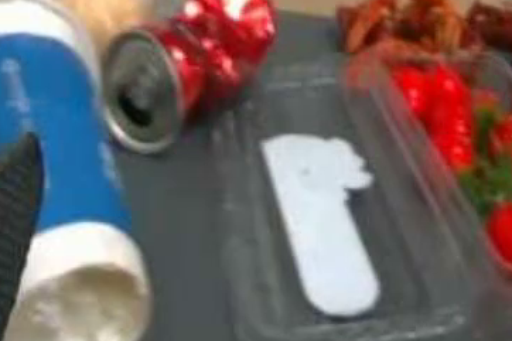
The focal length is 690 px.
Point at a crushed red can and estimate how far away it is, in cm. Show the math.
Position in the image: (170, 68)
Edge pixels: (162, 23), (217, 104)
Apparent size = √((217 − 162)² + (104 − 23)²) = 98 px
Actual size ≈ 5.4 cm
Depth = focal length × actual size / apparent size = 690 × 5.4 / 98 = 38.0 cm
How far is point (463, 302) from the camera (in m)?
0.29
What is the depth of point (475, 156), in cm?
38.0
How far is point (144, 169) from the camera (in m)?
0.37
